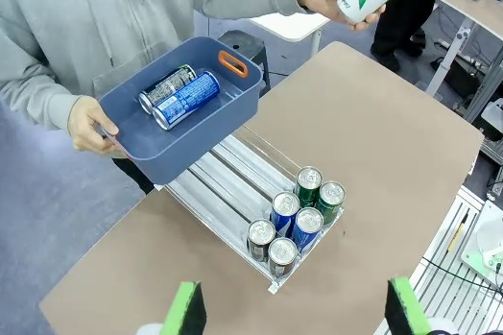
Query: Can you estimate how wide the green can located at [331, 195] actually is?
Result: 4.7 cm.
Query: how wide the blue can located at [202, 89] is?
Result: 4.8 cm.
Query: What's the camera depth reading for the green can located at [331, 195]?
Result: 66.4 cm.
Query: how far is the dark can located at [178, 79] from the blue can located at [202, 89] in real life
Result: 5.7 cm.
